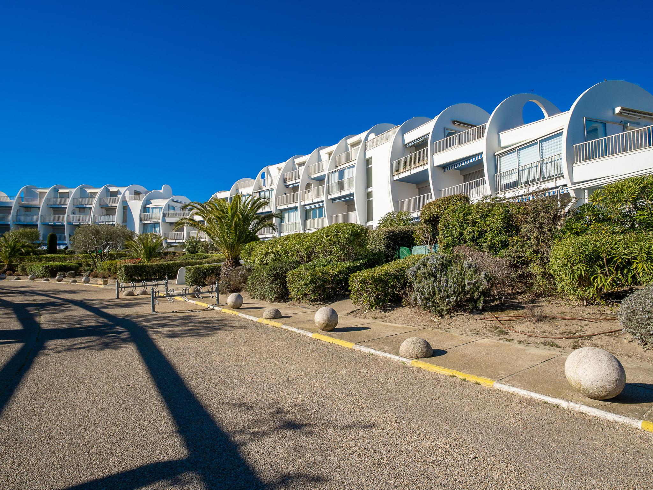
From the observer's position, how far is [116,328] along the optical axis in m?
8.05

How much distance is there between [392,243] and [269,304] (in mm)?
6411

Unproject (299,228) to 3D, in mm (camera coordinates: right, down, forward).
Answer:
(-2710, -1704, 36562)

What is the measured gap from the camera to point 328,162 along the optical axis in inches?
1389

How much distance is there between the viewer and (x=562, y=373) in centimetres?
432

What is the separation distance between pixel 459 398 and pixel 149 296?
1379 centimetres

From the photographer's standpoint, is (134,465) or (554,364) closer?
(134,465)

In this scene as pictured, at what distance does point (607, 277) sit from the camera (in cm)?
625

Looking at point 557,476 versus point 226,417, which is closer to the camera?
point 557,476

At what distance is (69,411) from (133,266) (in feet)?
61.8

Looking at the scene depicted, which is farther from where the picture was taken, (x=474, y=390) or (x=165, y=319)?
(x=165, y=319)

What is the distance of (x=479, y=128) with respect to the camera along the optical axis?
70.7ft

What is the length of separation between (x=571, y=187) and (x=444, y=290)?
5.86m

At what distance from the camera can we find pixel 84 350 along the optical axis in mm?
6160

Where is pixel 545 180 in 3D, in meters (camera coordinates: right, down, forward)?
(10.17, -3.01, 16.69)

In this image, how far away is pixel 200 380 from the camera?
4.65m

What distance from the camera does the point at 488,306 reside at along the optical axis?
781 centimetres

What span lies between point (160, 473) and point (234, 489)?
24.4 inches

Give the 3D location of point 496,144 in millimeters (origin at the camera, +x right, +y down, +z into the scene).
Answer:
(9135, -5429, 19328)

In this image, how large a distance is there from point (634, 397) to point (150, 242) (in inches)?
1118

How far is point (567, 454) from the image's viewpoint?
9.15ft

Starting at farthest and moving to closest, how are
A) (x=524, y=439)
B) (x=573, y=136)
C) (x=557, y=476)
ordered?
(x=573, y=136) > (x=524, y=439) > (x=557, y=476)

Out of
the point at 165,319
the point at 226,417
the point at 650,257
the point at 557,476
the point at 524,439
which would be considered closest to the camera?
the point at 557,476
